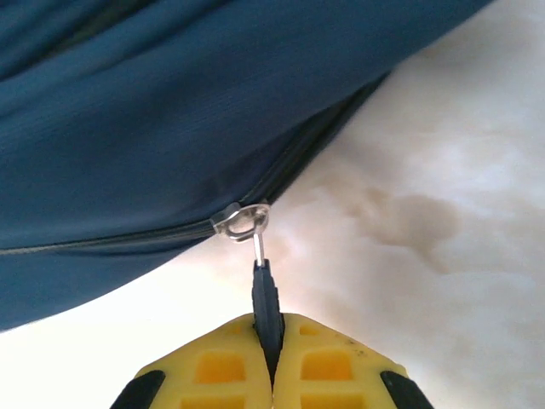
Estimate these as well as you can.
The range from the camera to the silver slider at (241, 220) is 14.6cm.
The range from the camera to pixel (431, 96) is 14.8cm.
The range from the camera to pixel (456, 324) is 13.3cm.
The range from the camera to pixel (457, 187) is 14.0cm.
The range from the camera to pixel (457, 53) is 14.8cm.
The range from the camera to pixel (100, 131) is 10.5cm.
